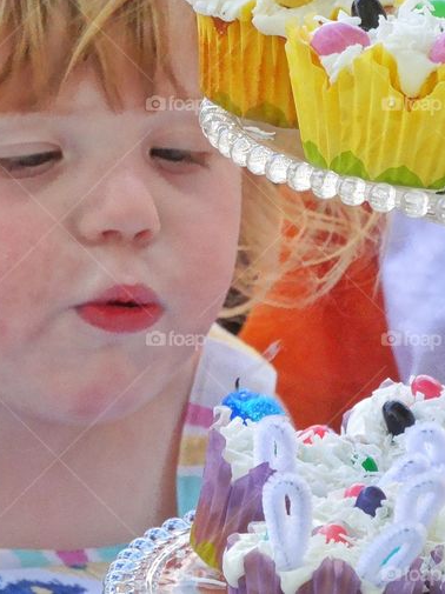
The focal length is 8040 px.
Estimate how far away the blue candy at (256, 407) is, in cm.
245.7
